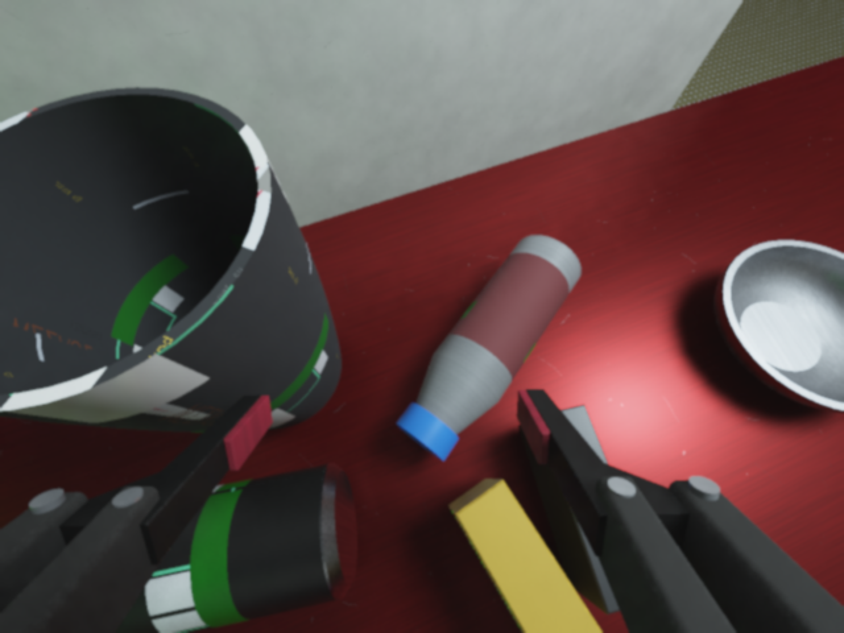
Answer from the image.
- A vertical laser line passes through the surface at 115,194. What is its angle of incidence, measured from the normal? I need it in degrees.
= 87
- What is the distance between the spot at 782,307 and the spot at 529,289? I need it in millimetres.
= 177
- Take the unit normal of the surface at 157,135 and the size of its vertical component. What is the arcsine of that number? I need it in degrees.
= 1
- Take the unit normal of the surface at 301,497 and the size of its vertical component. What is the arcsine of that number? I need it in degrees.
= 58
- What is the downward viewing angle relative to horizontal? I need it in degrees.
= 66
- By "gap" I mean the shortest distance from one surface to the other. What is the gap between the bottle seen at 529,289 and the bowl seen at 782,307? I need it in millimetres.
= 78
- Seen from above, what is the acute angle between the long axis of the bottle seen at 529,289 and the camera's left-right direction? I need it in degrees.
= 53
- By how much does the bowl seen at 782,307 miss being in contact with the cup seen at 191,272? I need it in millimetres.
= 214
